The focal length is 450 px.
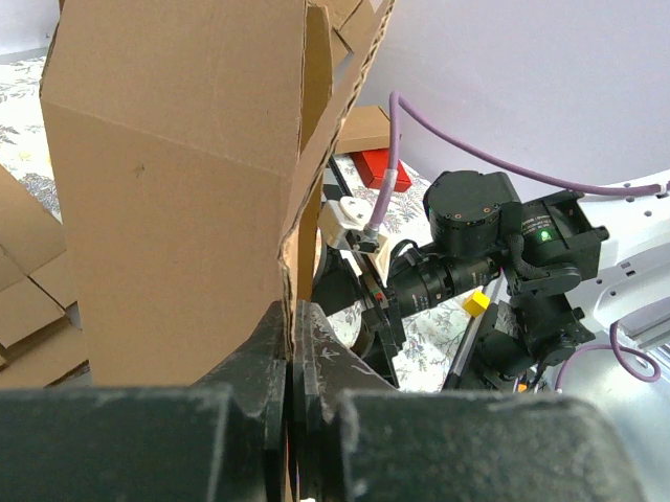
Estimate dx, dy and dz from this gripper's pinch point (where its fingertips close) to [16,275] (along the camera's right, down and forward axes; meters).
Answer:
(-0.283, 0.002, 0.245)

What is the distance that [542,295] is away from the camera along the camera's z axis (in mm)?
416

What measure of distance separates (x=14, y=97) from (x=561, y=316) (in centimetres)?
69.8

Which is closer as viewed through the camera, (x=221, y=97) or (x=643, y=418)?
(x=221, y=97)

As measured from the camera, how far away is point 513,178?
2.677 feet

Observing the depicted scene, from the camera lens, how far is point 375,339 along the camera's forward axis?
365mm

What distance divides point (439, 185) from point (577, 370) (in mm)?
495

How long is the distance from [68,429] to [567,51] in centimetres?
81.8

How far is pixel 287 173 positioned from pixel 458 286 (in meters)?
0.322

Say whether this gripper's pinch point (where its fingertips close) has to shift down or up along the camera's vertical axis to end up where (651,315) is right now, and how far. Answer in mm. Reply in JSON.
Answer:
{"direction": "down", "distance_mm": 93}

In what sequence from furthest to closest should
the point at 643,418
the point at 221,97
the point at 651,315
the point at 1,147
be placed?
the point at 651,315 → the point at 643,418 → the point at 1,147 → the point at 221,97

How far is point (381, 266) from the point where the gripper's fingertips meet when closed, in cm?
23.9

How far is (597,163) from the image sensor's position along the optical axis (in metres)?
0.751

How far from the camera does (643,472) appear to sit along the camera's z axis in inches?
24.87

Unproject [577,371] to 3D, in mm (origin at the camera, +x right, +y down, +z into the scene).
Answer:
(369, 185, 707)

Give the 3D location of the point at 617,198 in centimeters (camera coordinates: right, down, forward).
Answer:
(24.4, -4.6, 40.6)

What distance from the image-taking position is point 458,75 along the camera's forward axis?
77.5 cm

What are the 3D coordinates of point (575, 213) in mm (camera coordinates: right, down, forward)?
(208, -32, 404)

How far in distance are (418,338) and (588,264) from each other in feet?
0.810

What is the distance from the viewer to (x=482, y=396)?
0.034 m

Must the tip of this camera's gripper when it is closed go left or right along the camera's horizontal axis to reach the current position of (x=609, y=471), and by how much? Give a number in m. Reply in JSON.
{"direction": "right", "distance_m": 0.031}

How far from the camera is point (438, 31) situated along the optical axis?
2.471 feet

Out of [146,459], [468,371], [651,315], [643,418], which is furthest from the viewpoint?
[651,315]

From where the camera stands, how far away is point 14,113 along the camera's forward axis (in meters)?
0.518

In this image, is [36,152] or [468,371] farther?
[468,371]

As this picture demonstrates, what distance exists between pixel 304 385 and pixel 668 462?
81.2 centimetres

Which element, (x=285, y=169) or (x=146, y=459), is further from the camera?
(x=285, y=169)
